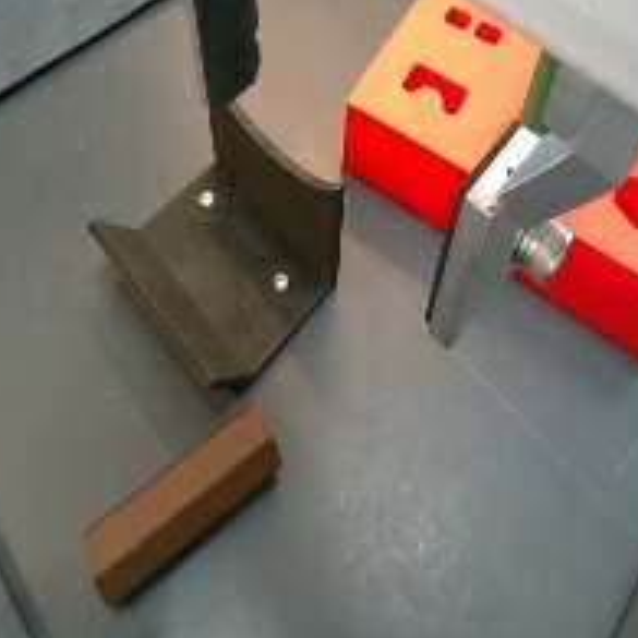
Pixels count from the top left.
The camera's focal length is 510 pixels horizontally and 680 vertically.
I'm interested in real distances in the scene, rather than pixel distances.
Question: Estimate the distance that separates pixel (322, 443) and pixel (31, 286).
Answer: Approximately 21.1 cm.

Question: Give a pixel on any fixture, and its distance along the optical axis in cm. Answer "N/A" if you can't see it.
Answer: (224, 273), 33.7 cm

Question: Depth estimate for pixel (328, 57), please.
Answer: Approximately 44.0 cm.

